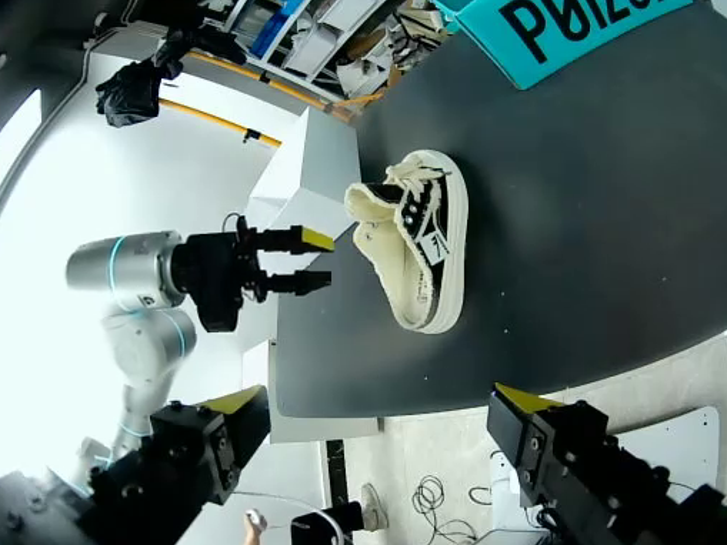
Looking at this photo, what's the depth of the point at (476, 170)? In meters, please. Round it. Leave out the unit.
0.37
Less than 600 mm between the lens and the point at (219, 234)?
yep
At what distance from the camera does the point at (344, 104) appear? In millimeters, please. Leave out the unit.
1987
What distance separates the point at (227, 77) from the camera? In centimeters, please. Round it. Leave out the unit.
175
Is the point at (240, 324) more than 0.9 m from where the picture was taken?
yep
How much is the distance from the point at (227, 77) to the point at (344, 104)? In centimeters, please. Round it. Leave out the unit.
94
